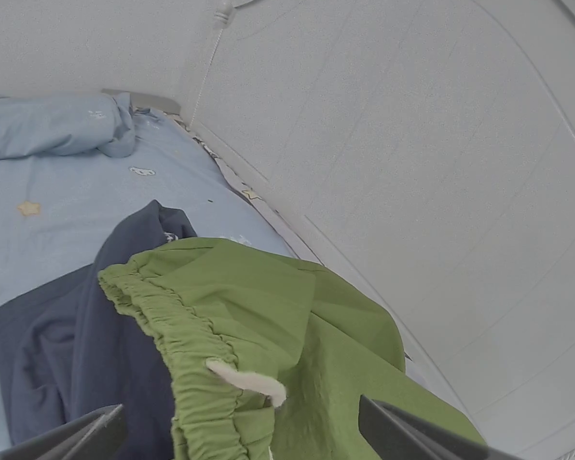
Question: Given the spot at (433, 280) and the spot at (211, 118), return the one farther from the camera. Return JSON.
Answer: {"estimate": "spot at (211, 118)"}

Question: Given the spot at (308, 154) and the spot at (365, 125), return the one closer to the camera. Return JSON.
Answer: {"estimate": "spot at (365, 125)"}

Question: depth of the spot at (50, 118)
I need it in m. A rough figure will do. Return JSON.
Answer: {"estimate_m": 0.34}

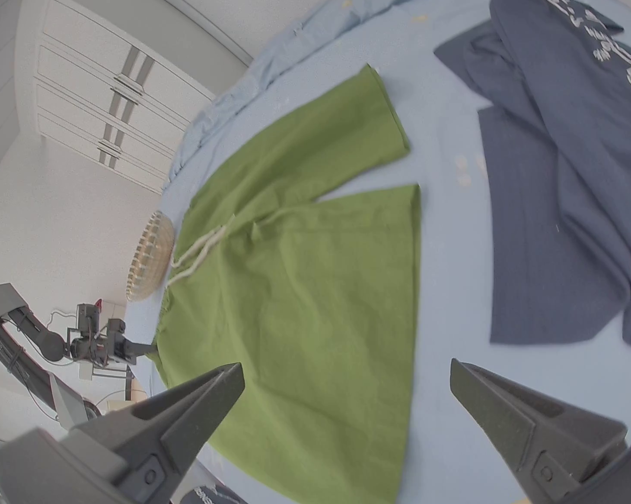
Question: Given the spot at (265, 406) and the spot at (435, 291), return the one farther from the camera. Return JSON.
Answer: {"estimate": "spot at (265, 406)"}

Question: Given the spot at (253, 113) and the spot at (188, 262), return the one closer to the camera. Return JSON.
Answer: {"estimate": "spot at (188, 262)"}

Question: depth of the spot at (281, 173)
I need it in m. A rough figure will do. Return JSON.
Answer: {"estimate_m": 0.28}

